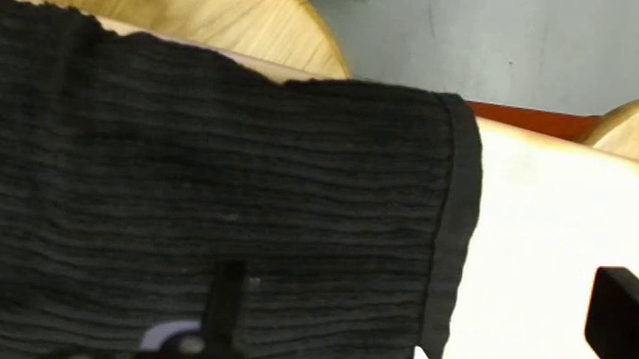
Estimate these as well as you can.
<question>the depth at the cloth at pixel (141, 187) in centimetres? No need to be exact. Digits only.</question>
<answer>21</answer>
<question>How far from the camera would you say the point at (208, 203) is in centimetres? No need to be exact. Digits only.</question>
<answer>21</answer>
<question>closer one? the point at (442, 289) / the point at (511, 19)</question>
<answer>point at (442, 289)</answer>
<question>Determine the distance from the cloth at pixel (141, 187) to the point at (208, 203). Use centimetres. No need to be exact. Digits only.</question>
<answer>2</answer>
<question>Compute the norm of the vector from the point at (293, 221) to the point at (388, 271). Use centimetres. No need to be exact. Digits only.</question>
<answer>4</answer>
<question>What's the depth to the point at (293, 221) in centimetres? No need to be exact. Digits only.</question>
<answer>22</answer>
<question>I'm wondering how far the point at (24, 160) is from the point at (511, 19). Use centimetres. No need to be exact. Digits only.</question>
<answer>133</answer>
